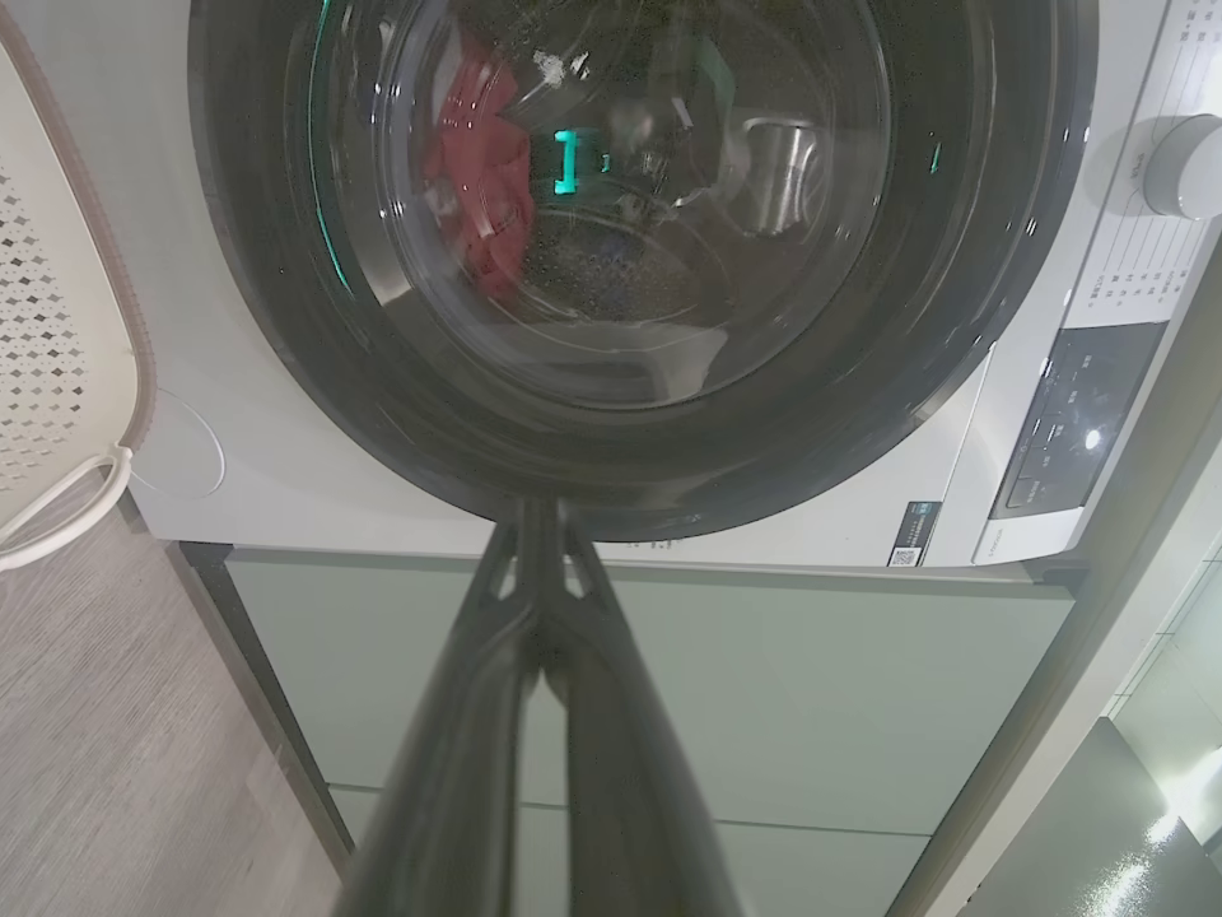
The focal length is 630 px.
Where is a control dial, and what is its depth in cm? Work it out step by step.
Location: (1194, 164)
Edge pixels: (1191, 219), (1209, 115)
Span in pixels = √((1209 − 1191)² + (219 − 115)²) = 106 px
Real span ≈ 5.8 cm
Distance from the camera = focal length × real span ÷ span in pixels = 630 × 5.8 ÷ 106 = 34.5 cm
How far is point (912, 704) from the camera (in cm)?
64.2
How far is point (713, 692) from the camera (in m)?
0.669
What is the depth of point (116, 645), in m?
0.621
